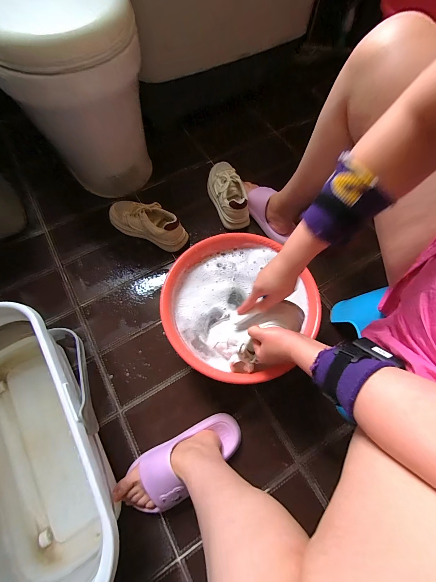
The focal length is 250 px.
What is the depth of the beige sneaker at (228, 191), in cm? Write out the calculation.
Edges: (214, 165), (244, 228)
Real size across the line of sight ≈ 22.2 cm
Size in the image = √((244 − 214)² + (228 − 165)²) = 70 px
Depth = focal length × real size ÷ size in the image = 250 × 22.2 ÷ 70 = 79.3 cm
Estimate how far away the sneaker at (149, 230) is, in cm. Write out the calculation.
Edges: (109, 207), (188, 240)
Real size across the line of sight ≈ 25.3 cm
Size in the image = √((188 − 109)² + (240 − 207)²) = 86 px
Depth = focal length × real size ÷ size in the image = 250 × 25.3 ÷ 86 = 73.5 cm
